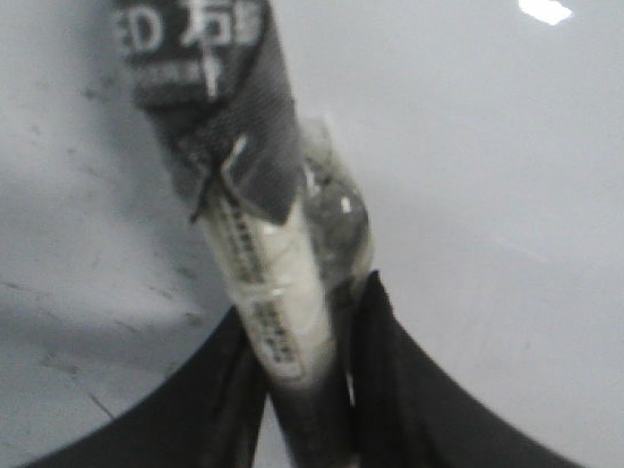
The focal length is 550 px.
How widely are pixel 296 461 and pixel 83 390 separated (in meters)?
0.06

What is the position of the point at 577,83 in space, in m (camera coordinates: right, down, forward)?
(0.047, -0.027, 0.099)

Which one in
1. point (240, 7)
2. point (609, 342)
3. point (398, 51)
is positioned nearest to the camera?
point (240, 7)

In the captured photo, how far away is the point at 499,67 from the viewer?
98mm

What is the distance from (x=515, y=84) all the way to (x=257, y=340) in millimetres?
64

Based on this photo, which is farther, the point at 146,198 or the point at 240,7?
the point at 146,198

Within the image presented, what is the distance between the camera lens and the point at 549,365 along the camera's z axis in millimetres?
128

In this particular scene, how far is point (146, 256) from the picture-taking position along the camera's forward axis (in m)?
0.12

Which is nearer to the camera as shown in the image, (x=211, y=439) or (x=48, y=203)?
(x=211, y=439)

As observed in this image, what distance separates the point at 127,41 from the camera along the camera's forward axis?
6.7cm

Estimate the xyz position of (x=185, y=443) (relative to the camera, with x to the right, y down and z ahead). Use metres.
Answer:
(-0.015, 0.025, 0.069)

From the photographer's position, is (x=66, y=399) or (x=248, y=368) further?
(x=66, y=399)

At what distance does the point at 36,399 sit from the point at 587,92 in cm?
13.7

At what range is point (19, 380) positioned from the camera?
13.3cm

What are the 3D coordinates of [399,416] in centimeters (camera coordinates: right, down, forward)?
(1.2, 2.6, 7.9)

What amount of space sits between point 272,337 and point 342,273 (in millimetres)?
20

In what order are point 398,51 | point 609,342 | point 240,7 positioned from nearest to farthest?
point 240,7, point 398,51, point 609,342

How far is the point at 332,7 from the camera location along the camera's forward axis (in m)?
0.09

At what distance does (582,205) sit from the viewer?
110 millimetres

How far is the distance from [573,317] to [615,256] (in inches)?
0.64

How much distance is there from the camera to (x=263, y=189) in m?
0.08

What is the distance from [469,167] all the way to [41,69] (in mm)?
81

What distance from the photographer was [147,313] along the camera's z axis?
0.12m
